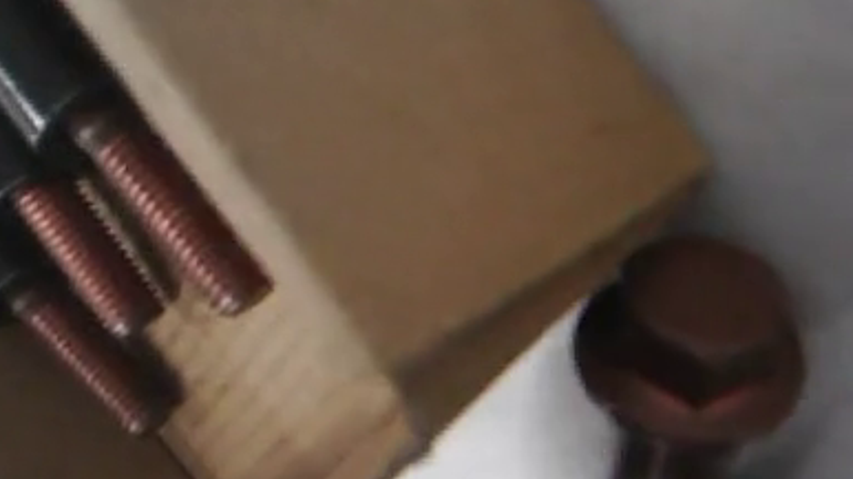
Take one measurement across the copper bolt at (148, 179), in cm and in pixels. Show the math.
Real size ~ 3.2 cm
Edge pixels: (95, 111), (248, 306)
Size in the image = sqrt((248 - 95)**2 + (306 - 111)**2) = 248 px
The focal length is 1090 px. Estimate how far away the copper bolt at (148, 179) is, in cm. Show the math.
Distance from the camera = focal length * real size / size in the image = 1090 * 3.2 / 248 = 14.1 cm
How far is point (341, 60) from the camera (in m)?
0.08
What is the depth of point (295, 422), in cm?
17.0
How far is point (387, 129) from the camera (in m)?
0.08
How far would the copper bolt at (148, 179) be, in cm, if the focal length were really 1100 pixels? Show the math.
Distance from the camera = focal length * real size / size in the image = 1100 * 3.2 / 248 = 14.2 cm
